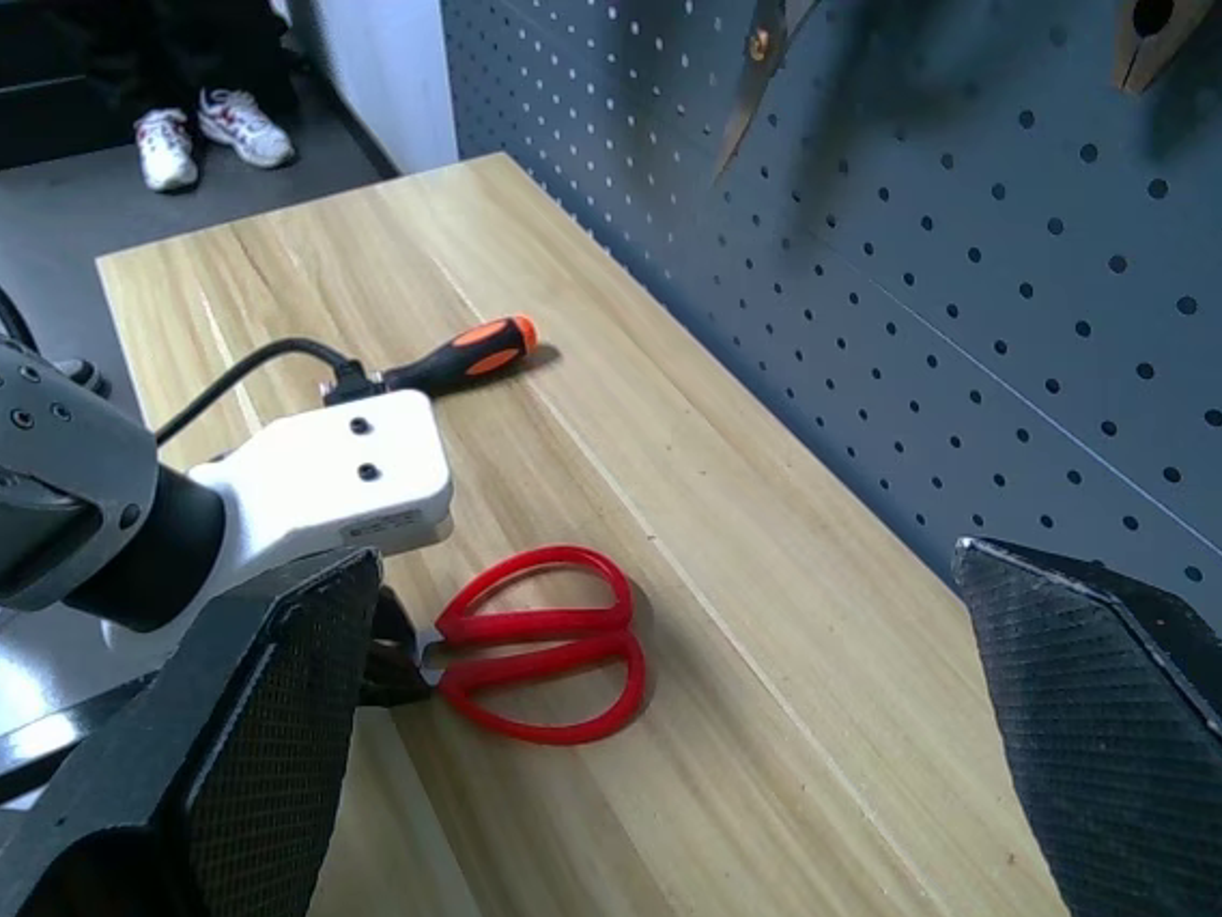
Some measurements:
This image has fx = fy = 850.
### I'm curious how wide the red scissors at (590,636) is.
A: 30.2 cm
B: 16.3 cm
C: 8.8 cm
C: 8.8 cm

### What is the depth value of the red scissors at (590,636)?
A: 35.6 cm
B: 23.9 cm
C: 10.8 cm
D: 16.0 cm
A: 35.6 cm

